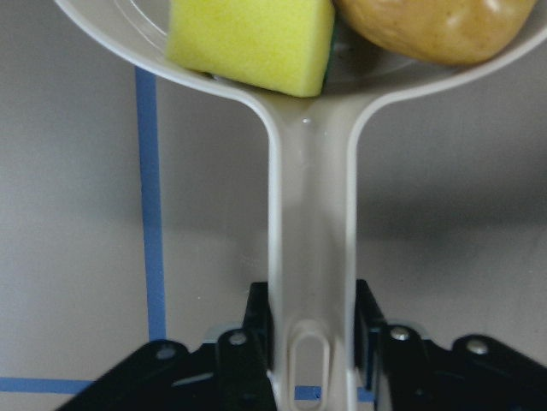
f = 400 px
<question>Is the point at column 433, row 344 out past 50mm from the camera?
(a) No
(b) Yes</question>
<answer>b</answer>
<question>Is the point at column 367, row 110 more than 70mm from where the picture was taken?
(a) No
(b) Yes</question>
<answer>b</answer>
<question>How do the point at column 370, row 87 and the point at column 223, row 228 compare, which is closer to the camera?
(a) the point at column 370, row 87
(b) the point at column 223, row 228</question>
<answer>a</answer>
<question>Work out how far the point at column 495, row 281 is from the camera's viewpoint.
(a) 461mm
(b) 958mm
(c) 222mm</question>
<answer>c</answer>
<question>For this image, determine the depth of the point at column 237, row 256.
(a) 379mm
(b) 217mm
(c) 1158mm
(d) 662mm</question>
<answer>b</answer>
<question>Tell me the distance from the viewpoint to the point at column 143, row 268.
(a) 145mm
(b) 218mm</question>
<answer>b</answer>
<question>What's the length of the vector from the point at column 367, row 110 to the point at column 495, row 281?
(a) 141mm
(b) 54mm
(c) 87mm
(d) 33mm</question>
<answer>a</answer>
<question>How much is the distance from the point at column 223, row 228 to the point at column 237, row 256?</question>
<answer>17mm</answer>
